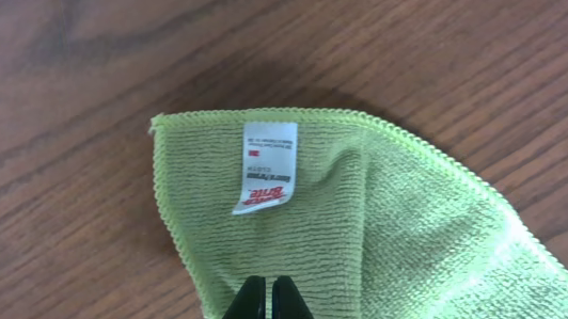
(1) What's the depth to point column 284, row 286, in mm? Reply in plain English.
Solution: From the lens, point column 284, row 286 is about 83 mm away.
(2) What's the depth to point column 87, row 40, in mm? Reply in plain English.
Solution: From the lens, point column 87, row 40 is about 162 mm away.
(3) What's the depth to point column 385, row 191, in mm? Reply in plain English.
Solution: From the lens, point column 385, row 191 is about 133 mm away.
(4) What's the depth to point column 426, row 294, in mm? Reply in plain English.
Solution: From the lens, point column 426, row 294 is about 125 mm away.
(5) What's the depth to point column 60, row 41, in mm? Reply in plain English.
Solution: From the lens, point column 60, row 41 is about 163 mm away.
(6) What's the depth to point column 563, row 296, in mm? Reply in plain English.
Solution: From the lens, point column 563, row 296 is about 124 mm away.
